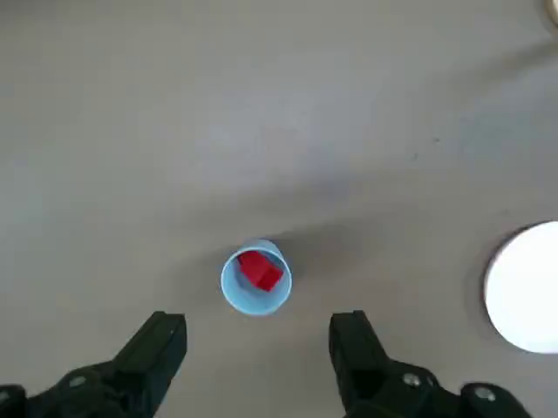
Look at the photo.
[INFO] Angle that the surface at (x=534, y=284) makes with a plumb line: 89 deg
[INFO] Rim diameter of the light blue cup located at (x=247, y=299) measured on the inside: 3 inches
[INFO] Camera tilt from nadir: 8 deg
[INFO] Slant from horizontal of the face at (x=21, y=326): 0 deg
